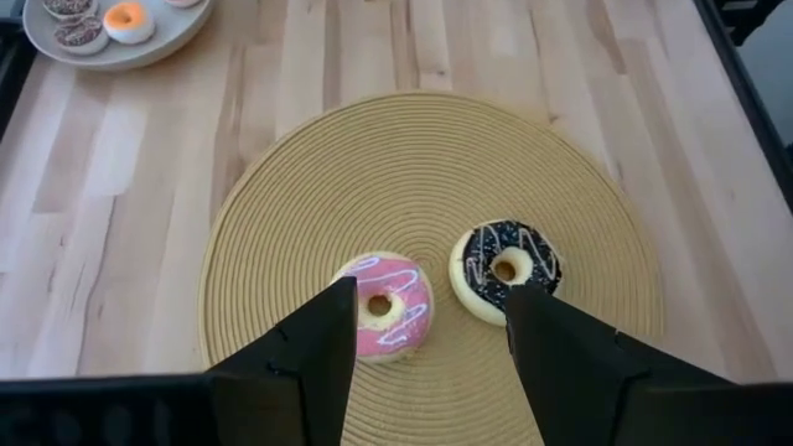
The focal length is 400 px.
In this wrist-cam shot, is the cream donut at 504,258 on the left or the right side of the fingers?
Options: right | left
Answer: right
how much left or right till im lined up with the pink-iced donut at 394,290
Answer: left 0.015 m
Still short of the pink-iced donut at 394,290 after the jaws advance 0.09 m straight ahead?
Options: No | Yes
Answer: Yes
